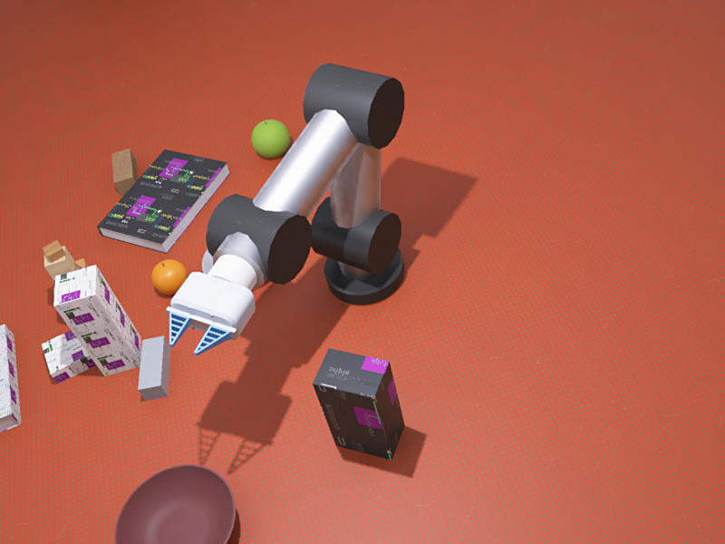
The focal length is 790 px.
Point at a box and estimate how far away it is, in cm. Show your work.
Position in the image: (98, 320)
Opposite edges: (75, 335), (121, 306)
Apparent span = √((121 − 75)² + (335 − 306)²) = 54 px
True span ≈ 8.7 cm
Depth = focal length × true span / apparent span = 790 × 8.7 / 54 = 127.3 cm
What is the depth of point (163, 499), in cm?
118.6
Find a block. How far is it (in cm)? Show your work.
Position in the image: (154, 368)
Opposite edges: (152, 399), (156, 337)
Apparent span = √((156 − 152)² + (399 − 337)²) = 62 px
True span ≈ 11.0 cm
Depth = focal length × true span / apparent span = 790 × 11.0 / 62 = 140.2 cm
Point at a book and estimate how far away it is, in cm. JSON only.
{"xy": [164, 200], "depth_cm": 161.3}
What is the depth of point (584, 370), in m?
1.227
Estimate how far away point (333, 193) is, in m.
1.280
